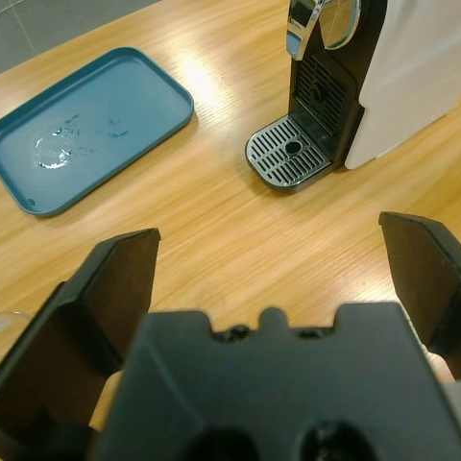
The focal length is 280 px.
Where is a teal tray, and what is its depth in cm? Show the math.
Pixel: (85, 125)
Edge pixels: (4, 185), (165, 71)
Span in the image = sqrt((165 - 4)^2 + (185 - 71)^2) = 197 px
Real span: about 24.0 cm
Distance from the camera = focal length * real span / span in the image = 280 * 24.0 / 197 = 34.1 cm
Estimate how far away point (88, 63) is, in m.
0.38
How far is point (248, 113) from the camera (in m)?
0.37
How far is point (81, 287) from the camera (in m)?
0.07
